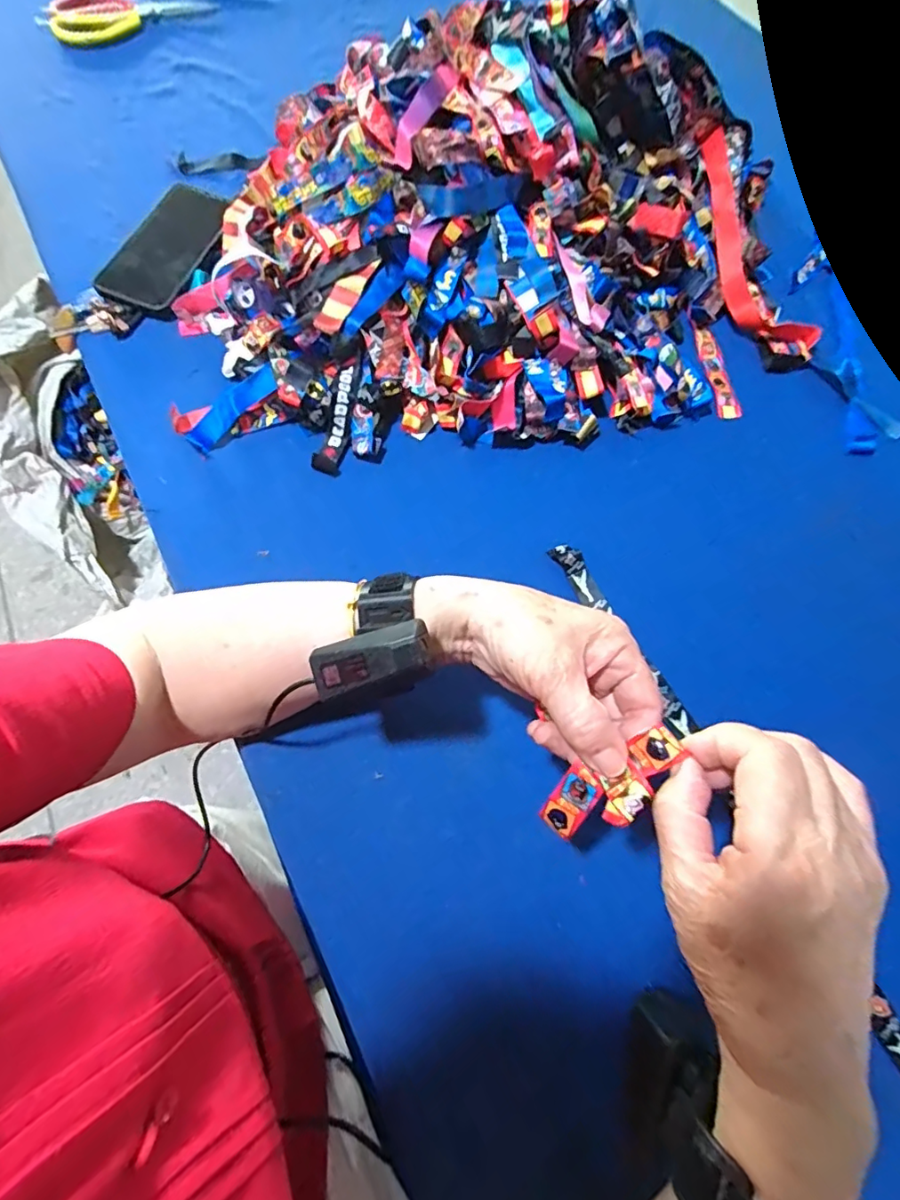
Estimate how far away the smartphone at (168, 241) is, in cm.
52.8
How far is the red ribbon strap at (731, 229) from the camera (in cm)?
53.1
